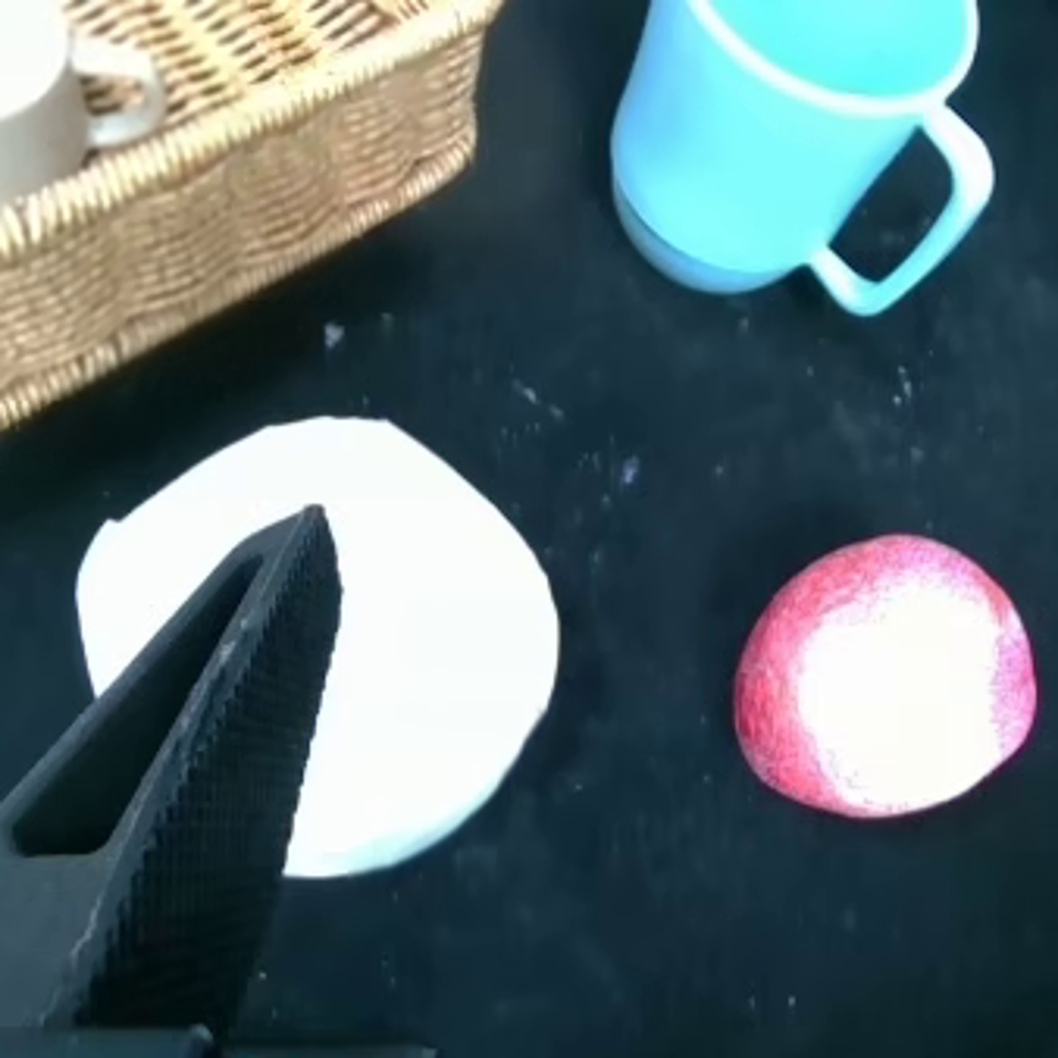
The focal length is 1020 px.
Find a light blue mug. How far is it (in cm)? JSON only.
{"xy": [784, 89], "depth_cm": 22.6}
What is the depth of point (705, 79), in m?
0.236
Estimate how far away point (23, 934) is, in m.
0.066
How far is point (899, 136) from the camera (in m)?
0.247
